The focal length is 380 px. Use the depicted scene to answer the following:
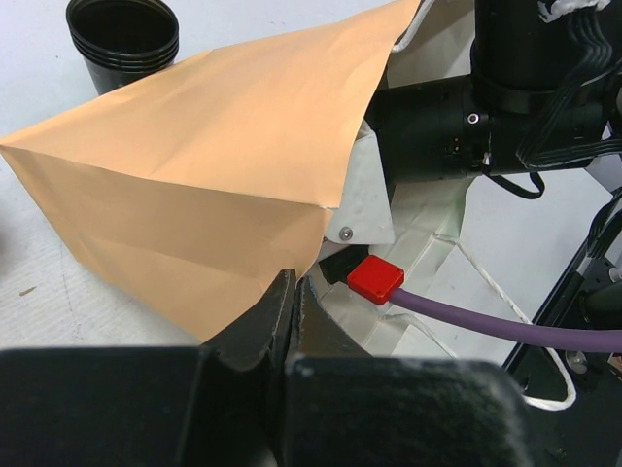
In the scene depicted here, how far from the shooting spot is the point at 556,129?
176 millimetres

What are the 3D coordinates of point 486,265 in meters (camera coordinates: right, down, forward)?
(0.217, 0.033, 0.465)

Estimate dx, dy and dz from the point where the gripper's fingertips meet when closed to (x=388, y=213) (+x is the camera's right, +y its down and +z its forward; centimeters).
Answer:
(3.9, -2.7, 1.3)

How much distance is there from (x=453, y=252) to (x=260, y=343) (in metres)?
0.42

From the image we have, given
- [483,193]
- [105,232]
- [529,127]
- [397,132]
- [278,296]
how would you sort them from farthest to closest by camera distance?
[483,193] → [105,232] → [397,132] → [529,127] → [278,296]

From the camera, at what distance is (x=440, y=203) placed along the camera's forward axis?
9.76 inches

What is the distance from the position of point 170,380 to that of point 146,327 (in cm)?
32.8

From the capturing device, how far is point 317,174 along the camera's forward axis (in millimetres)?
144

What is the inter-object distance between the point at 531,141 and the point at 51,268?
365 millimetres

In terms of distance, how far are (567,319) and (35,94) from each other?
2.130 ft

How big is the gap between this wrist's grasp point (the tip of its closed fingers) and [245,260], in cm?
3.9

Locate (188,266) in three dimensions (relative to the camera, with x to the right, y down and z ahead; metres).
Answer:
(-0.067, 0.016, 0.211)

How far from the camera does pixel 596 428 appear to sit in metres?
0.41

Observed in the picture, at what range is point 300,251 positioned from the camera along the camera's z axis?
0.15 metres

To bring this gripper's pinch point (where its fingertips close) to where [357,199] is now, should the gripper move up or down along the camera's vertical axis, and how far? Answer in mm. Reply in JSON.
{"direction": "up", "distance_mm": 33}

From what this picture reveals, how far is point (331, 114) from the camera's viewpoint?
150mm

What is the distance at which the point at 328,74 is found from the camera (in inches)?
6.41

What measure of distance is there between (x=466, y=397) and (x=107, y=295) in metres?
0.35

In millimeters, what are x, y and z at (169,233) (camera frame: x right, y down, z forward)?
(-75, -2, 204)

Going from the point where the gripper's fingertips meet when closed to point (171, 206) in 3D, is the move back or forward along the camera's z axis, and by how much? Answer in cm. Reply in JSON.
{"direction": "forward", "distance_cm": 3.9}

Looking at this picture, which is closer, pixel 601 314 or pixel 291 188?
pixel 291 188

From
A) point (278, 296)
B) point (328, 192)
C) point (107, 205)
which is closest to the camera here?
point (278, 296)

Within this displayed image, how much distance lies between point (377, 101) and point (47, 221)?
310 millimetres

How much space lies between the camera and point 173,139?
0.20 metres

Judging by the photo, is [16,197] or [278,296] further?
[16,197]

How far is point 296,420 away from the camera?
1.18 inches
